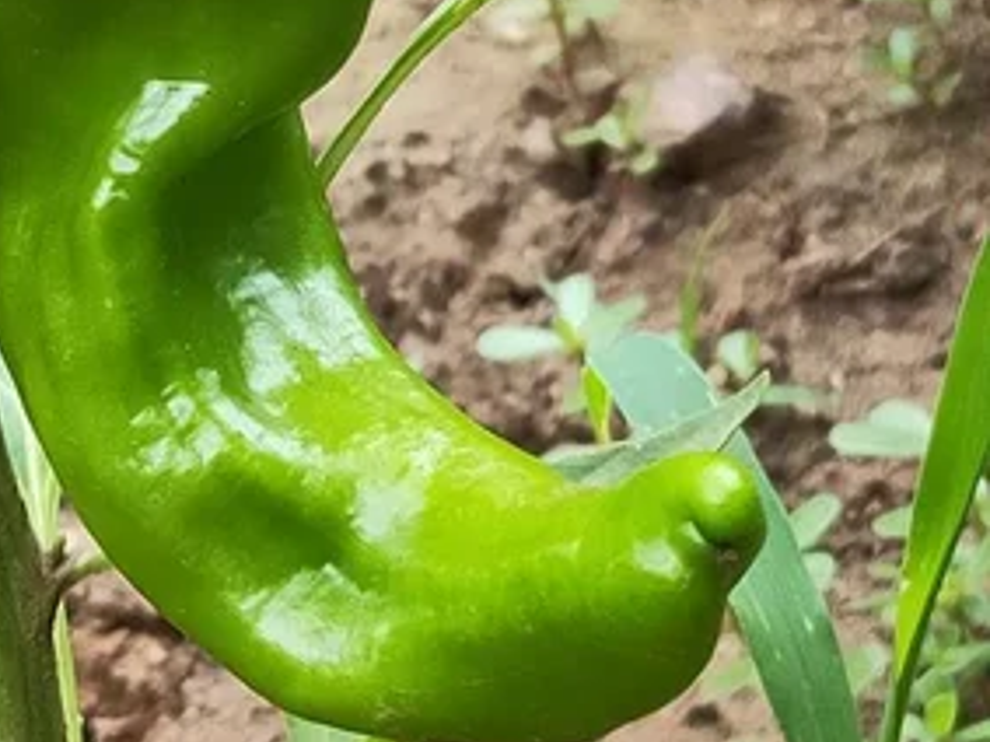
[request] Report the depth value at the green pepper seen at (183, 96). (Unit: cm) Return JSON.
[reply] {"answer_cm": 37.7}
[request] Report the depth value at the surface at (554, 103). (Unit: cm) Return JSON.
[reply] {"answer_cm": 63.9}
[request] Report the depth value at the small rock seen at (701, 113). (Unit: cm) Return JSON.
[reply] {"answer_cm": 62.2}
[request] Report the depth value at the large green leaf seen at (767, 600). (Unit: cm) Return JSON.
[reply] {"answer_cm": 43.9}
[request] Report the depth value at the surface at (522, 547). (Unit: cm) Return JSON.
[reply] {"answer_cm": 35.2}
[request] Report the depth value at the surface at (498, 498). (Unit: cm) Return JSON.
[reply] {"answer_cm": 35.9}
